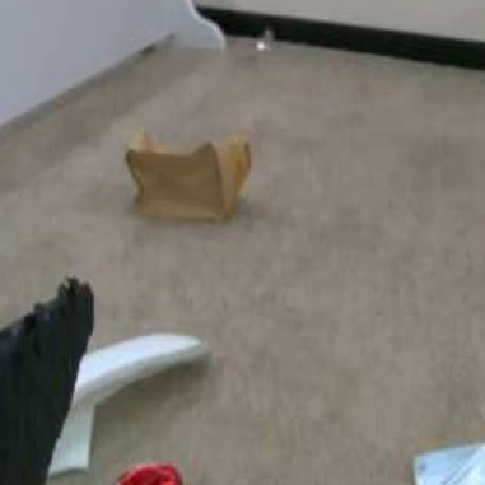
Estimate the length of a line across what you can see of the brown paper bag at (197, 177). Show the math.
Real size ≈ 15.5 cm
Edge pixels: (132, 175), (245, 179)
Size in the image = √((245 - 132)² + (179 - 175)²) = 113 px
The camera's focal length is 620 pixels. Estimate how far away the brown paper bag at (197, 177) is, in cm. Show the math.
Distance = focal length · real size / size in the image = 620 · 15.5 / 113 = 85.0 cm
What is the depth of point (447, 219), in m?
0.89
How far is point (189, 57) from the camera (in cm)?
144.5
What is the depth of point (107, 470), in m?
0.54
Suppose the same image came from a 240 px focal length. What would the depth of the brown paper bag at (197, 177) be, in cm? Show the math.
Distance = focal length · real size / size in the image = 240 · 15.5 / 113 = 32.9 cm
